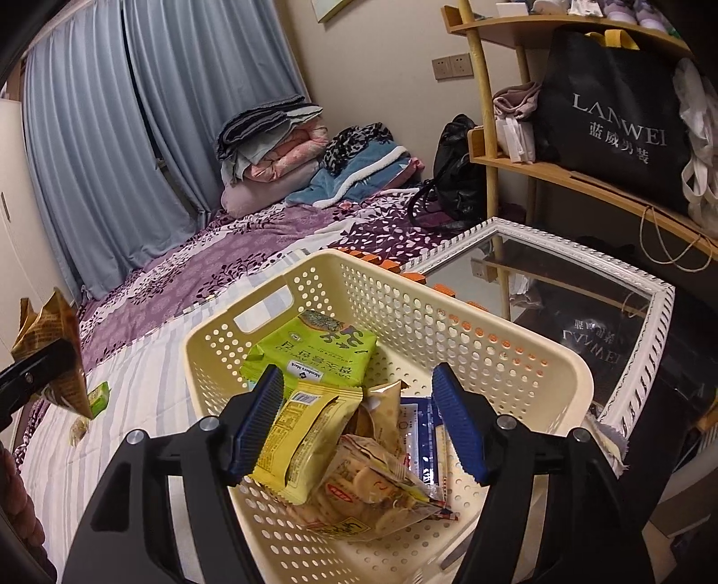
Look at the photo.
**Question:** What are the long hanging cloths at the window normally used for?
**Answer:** They are drawn across a window to block light and give privacy.

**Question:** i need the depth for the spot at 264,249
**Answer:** 0.911 meters

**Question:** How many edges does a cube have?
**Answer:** A cube has twelve edges.

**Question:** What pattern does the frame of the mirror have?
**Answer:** A twisted, rope-like pattern

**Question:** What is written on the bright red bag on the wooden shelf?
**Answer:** The bag with writing is black, not red.

